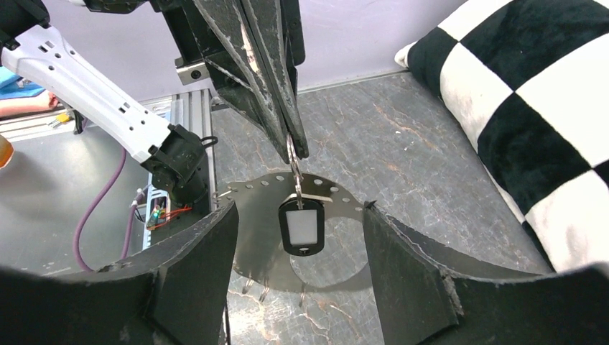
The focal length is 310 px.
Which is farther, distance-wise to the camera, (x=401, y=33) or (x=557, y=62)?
(x=401, y=33)

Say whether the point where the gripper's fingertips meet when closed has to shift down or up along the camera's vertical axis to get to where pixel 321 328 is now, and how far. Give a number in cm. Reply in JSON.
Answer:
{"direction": "down", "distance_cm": 19.9}

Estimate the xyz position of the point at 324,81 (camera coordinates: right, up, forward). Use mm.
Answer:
(54, 226, 764)

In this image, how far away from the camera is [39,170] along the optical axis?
0.633 meters

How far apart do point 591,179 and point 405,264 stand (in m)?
0.446

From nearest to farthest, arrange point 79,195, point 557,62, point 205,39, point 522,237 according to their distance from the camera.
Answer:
point 205,39 → point 557,62 → point 522,237 → point 79,195

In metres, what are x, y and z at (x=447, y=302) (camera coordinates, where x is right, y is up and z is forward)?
(0.029, -0.026, 0.062)

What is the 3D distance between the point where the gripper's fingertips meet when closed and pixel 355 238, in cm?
38.2

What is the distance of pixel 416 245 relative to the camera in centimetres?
9.1

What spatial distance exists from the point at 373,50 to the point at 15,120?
0.883 meters

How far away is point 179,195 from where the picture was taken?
0.520 meters

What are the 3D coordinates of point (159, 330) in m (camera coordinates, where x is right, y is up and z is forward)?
(-0.032, -0.035, 0.068)

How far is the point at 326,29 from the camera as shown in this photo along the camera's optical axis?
0.719m

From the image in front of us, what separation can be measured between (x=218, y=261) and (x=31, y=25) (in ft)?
1.431

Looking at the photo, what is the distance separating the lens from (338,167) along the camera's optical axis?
23.60 inches

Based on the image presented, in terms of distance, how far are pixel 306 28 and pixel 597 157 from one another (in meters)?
0.575

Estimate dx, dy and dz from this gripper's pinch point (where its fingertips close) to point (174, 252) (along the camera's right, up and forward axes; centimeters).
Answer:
(-3.4, -0.5, -6.5)

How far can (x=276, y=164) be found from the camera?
0.610 m

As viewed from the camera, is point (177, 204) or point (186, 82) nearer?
point (186, 82)

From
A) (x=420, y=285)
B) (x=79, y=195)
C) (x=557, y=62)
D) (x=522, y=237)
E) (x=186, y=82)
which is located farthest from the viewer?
(x=79, y=195)

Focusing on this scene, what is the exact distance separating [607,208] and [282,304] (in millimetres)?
430

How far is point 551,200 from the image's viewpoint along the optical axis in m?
0.424

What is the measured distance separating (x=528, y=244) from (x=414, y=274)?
528mm

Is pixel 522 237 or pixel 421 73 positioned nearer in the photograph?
pixel 522 237

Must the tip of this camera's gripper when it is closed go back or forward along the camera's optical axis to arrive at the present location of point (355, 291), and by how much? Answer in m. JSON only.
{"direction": "forward", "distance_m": 0.309}

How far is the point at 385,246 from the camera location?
109mm

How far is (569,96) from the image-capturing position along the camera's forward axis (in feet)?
1.359
